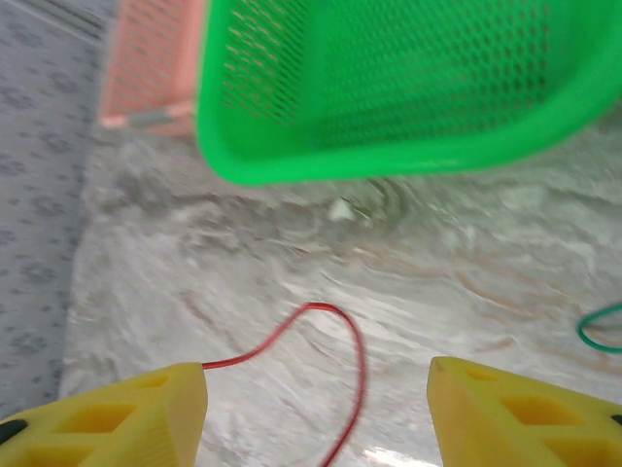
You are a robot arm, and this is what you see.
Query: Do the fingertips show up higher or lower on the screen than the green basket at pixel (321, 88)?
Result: lower
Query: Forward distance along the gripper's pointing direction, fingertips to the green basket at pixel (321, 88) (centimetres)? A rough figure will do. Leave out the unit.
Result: 29
